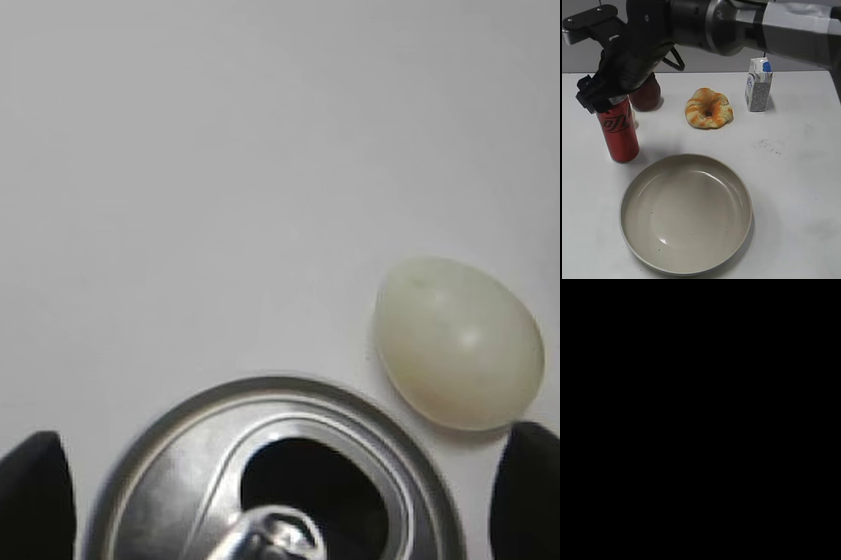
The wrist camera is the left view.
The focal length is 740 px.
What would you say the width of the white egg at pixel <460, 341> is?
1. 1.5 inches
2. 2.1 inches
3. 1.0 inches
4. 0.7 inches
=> 2.
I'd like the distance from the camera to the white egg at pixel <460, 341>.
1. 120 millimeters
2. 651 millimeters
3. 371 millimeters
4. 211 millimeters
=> 4.
